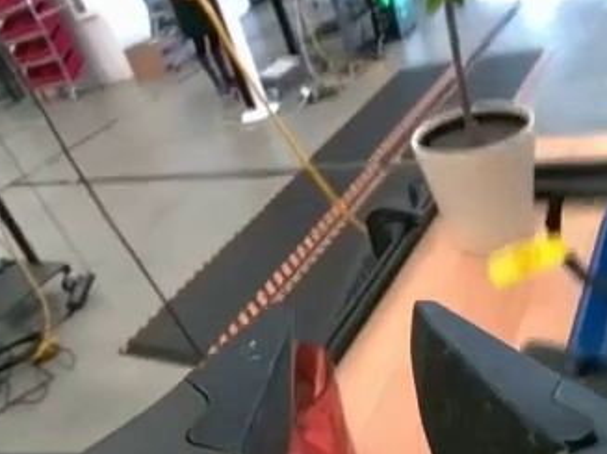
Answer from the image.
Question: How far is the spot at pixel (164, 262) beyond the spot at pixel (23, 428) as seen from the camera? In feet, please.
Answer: 2.8

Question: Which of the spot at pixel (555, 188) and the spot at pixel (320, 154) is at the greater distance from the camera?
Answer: spot at pixel (320, 154)

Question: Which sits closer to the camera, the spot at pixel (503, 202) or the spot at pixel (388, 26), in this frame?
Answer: spot at pixel (503, 202)

